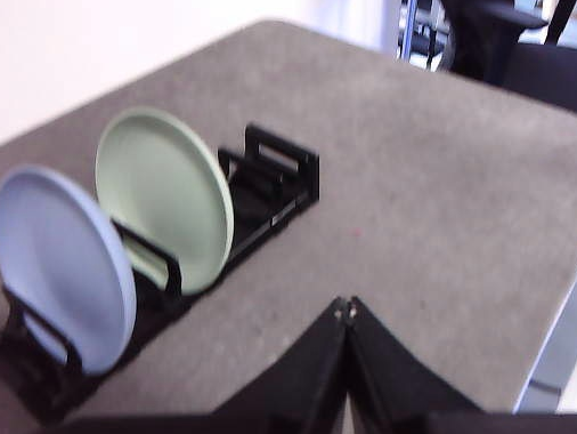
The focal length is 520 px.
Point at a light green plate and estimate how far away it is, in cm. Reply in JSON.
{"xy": [161, 181], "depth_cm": 56.7}
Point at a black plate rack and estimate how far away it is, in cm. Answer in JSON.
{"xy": [275, 177], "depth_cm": 63.0}
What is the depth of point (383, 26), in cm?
161.2
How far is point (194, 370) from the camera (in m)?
0.518
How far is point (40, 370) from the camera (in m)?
0.489
